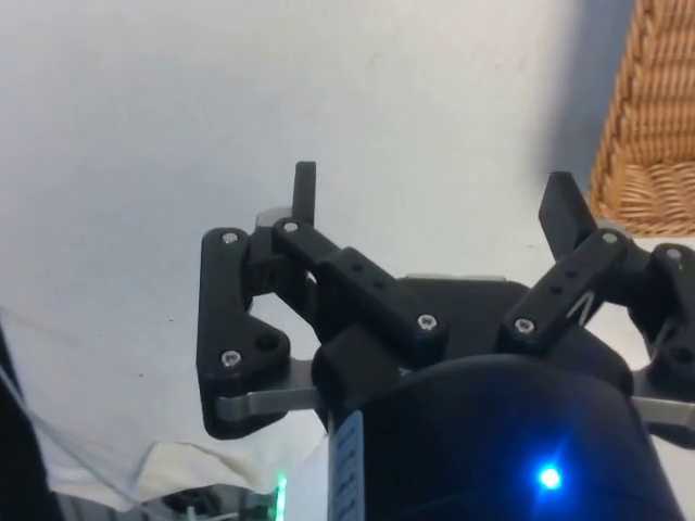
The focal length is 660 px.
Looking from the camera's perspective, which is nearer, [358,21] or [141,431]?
[358,21]

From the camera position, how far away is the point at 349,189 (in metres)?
0.507

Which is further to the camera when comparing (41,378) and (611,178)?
(41,378)

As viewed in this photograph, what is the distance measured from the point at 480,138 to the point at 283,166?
0.478 feet

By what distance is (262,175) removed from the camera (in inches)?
19.69

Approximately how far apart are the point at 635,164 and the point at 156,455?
0.554 metres

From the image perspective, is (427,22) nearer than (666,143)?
Yes

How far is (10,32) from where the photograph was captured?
43.4 cm

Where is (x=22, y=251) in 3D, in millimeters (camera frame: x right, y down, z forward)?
(-272, -18, 554)

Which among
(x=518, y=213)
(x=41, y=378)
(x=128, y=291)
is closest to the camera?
(x=518, y=213)

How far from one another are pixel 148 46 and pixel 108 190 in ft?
0.413

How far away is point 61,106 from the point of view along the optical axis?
46.8 cm

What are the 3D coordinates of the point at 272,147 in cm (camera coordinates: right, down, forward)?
(-5.7, -9.2, 48.4)

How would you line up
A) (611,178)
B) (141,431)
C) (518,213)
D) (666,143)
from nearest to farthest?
(611,178)
(666,143)
(518,213)
(141,431)

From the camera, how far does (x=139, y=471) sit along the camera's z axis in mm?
740

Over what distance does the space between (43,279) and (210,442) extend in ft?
0.839

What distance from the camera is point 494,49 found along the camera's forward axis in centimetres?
43.5

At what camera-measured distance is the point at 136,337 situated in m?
0.618

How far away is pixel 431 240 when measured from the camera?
0.538m

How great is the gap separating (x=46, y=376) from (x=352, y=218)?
1.178ft

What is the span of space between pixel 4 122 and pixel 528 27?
367mm

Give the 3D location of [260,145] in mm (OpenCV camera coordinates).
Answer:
(-65, -93, 484)

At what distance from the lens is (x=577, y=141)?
1.566 feet
